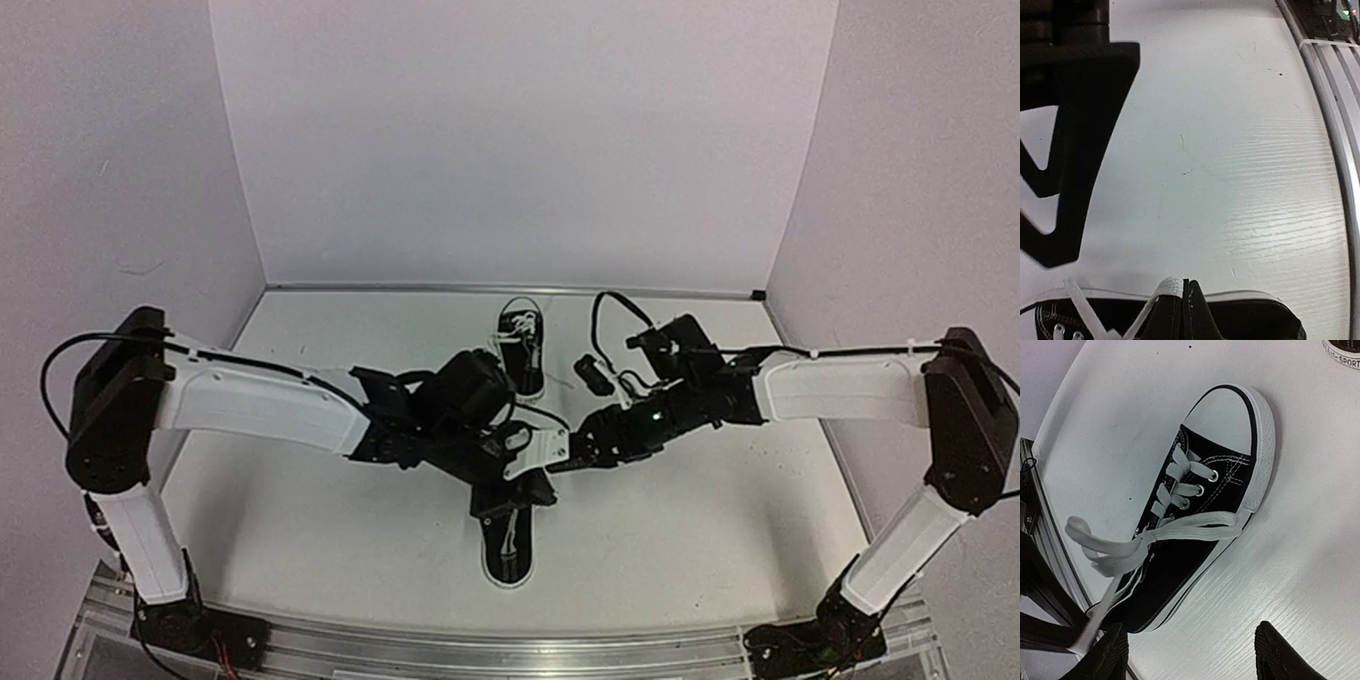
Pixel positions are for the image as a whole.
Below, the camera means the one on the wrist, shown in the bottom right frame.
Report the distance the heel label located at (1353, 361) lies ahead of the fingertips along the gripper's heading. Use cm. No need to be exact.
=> 11
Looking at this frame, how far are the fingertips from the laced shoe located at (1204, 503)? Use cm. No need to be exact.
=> 10
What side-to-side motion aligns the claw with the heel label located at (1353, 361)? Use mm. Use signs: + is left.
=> -122
